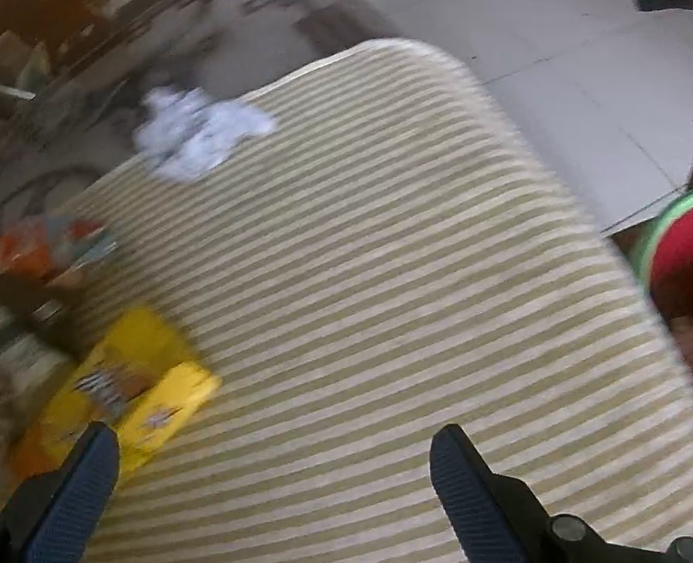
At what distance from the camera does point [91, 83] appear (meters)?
I'd estimate 0.497m.
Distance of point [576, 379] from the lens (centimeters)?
Roughly 18.7cm.
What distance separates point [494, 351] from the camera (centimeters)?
Estimated at 20.5cm.
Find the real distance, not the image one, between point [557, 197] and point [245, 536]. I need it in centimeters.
roughly 23.1cm
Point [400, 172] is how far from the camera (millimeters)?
Estimated at 269mm.
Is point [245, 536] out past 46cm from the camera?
nope
